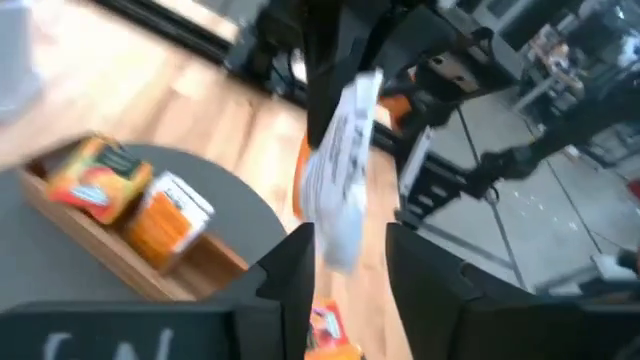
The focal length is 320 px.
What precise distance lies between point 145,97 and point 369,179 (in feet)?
1.388

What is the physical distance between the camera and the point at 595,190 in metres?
4.387

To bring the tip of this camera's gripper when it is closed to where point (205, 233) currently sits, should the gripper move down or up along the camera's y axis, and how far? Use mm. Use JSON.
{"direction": "down", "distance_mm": 37}

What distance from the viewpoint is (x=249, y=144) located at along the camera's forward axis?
546 mm

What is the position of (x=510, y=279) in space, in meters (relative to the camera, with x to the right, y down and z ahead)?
(1.317, 0.676, 2.251)

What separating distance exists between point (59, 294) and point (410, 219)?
0.540 m

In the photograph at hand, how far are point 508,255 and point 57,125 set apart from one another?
2738mm

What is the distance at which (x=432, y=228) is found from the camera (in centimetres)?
212.3

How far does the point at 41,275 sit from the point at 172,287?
4.82 inches

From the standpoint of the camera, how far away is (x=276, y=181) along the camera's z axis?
52.8 centimetres

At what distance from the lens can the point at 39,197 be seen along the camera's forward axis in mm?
312

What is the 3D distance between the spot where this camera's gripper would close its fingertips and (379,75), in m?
0.070

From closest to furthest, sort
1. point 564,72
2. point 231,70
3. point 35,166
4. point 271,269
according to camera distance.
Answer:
point 271,269 → point 35,166 → point 231,70 → point 564,72

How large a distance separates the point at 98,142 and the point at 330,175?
12.62 inches

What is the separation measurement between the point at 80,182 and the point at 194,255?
0.446ft

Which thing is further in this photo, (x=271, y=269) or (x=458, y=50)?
(x=458, y=50)

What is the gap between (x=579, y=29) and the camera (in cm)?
425.7

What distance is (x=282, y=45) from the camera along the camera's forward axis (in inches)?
22.94

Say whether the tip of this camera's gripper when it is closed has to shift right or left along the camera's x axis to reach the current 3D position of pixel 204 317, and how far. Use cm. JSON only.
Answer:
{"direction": "left", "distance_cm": 2.3}

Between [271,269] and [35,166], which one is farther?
[35,166]

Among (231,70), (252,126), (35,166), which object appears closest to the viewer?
(35,166)

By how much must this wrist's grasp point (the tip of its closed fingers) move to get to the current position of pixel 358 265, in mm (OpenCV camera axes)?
(47, 112, 404)

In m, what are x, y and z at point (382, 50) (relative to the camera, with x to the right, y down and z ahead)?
(0.028, -0.062, 0.151)

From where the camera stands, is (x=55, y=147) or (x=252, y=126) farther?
(x=252, y=126)

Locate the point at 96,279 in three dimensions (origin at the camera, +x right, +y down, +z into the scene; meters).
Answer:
(-0.228, 0.097, 0.323)

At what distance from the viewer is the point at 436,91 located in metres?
0.219

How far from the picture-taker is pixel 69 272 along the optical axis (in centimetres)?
31.5
